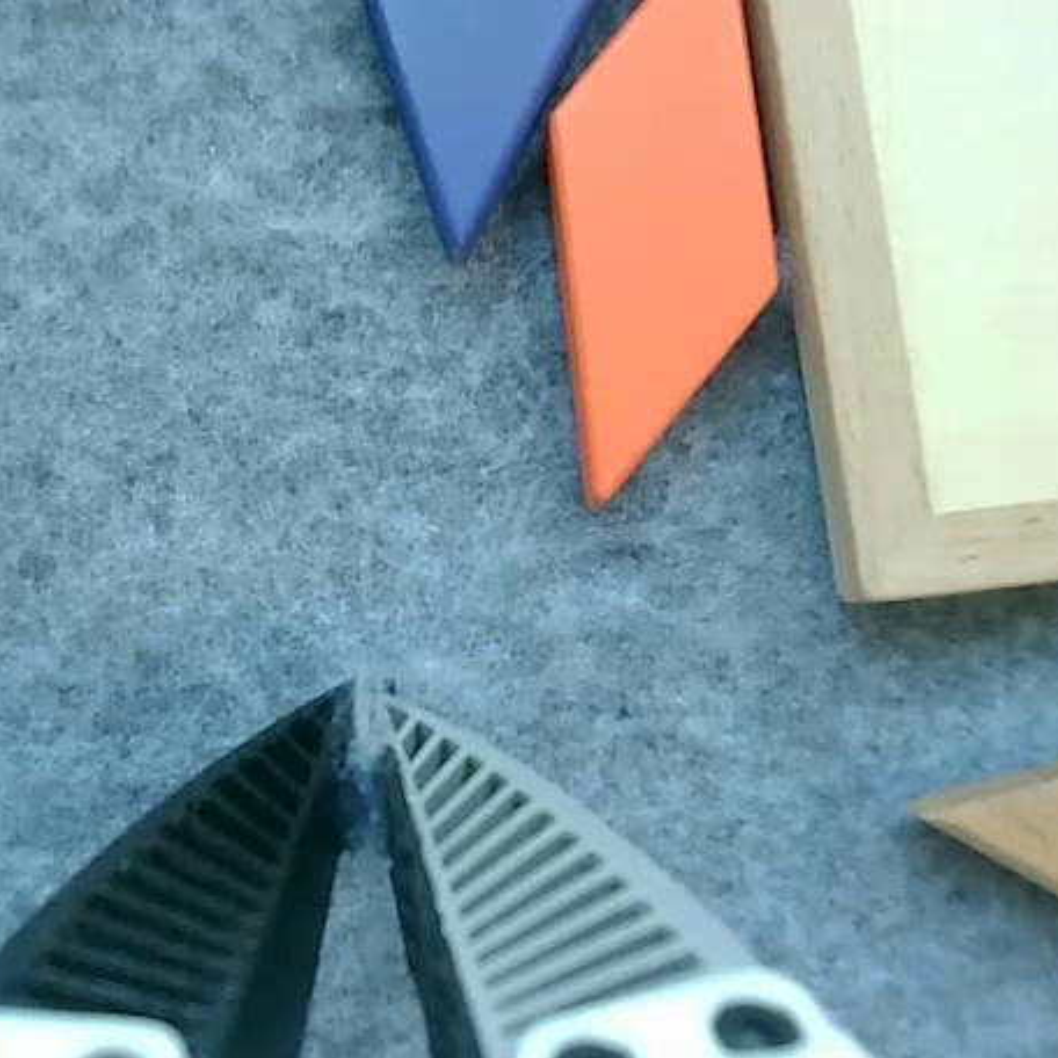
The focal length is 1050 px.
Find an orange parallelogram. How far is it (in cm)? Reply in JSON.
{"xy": [653, 133], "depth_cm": 12.4}
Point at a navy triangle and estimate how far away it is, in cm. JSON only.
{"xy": [474, 63], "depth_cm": 12.5}
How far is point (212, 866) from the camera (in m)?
0.095
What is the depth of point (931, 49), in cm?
12.9
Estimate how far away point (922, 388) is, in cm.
12.7
